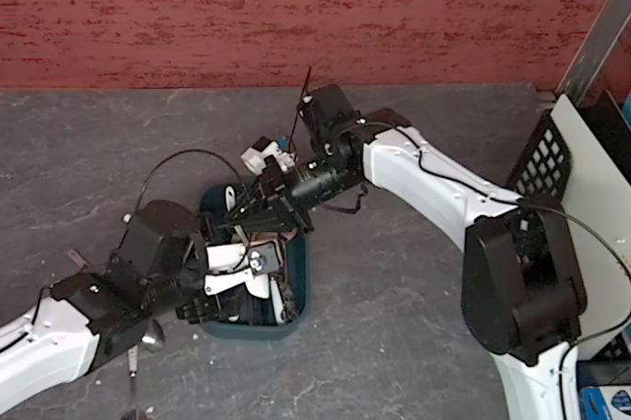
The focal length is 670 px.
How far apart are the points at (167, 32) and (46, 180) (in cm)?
32.4
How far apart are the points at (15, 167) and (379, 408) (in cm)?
67.7
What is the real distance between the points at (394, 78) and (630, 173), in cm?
55.8
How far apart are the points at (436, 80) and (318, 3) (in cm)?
29.7
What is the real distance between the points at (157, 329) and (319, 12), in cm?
57.9
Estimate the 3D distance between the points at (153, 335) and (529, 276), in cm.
51.5
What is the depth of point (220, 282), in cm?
72.8
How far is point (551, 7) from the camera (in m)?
1.127
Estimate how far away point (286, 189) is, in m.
0.823
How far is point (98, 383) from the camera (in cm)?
89.5
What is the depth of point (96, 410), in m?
0.871
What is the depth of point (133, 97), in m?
1.232
